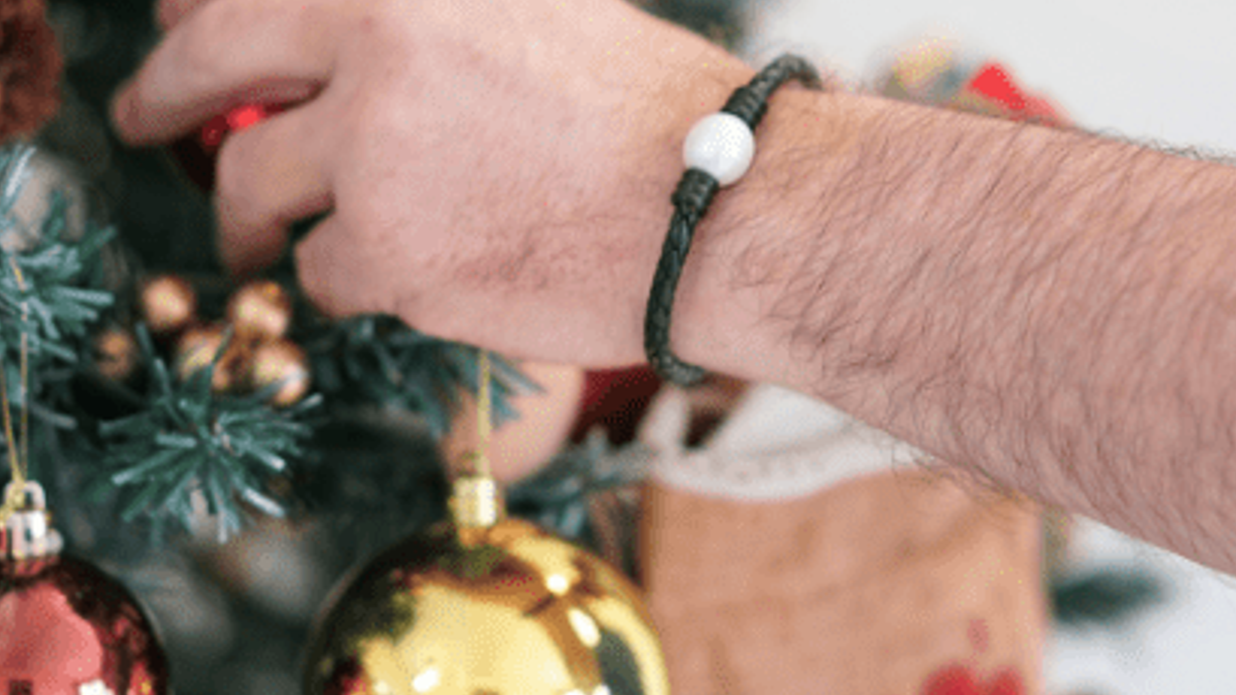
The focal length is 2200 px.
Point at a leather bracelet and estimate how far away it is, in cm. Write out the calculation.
Location: (699, 188)
Edges: (651, 367), (784, 52)
Size in pixels = sqrt((784 - 651)^2 + (367 - 52)^2) = 342 px
Real size: about 6.8 cm
Depth = focal length * real size / size in pixels = 2200 * 6.8 / 342 = 43.7 cm
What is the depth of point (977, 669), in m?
0.573
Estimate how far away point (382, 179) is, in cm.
44.5
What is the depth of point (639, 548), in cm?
55.1
